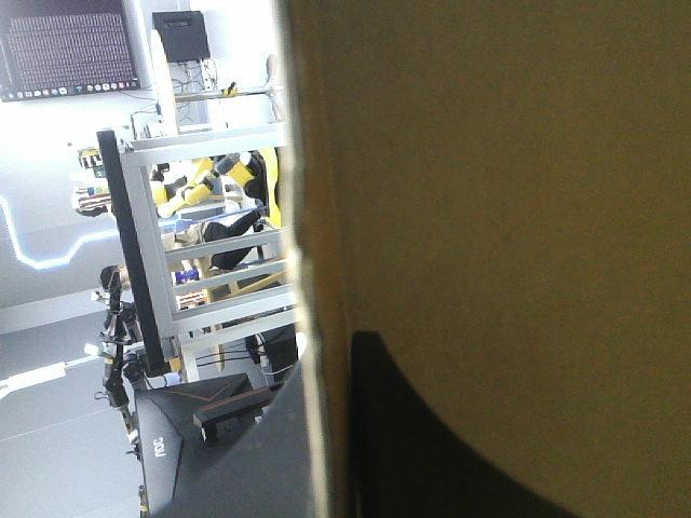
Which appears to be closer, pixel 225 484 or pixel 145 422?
pixel 225 484

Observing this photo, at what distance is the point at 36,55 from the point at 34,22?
0.214 metres

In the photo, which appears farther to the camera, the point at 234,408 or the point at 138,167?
the point at 234,408

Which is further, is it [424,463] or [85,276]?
[85,276]

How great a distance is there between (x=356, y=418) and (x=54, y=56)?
4225 millimetres

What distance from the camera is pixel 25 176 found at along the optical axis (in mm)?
3674

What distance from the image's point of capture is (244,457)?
7.2cm

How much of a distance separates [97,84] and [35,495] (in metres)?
2.615

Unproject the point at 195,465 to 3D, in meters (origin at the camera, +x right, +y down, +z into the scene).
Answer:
(-0.500, 0.806, 1.856)

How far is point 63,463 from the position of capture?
10.110 ft

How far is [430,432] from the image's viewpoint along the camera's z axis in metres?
0.078

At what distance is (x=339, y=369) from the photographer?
0.101 meters

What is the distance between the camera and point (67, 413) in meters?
3.314

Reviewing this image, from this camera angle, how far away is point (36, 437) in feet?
10.505

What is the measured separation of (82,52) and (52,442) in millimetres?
2539

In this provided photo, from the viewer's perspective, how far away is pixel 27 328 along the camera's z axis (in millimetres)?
3573

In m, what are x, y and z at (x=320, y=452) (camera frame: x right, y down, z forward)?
(-0.003, 0.030, 0.073)

